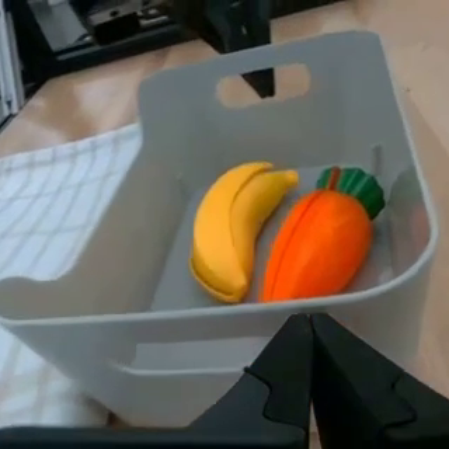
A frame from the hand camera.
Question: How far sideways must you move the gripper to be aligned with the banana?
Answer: My estimate is 2 cm left.

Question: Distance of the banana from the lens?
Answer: Approximately 24 cm.

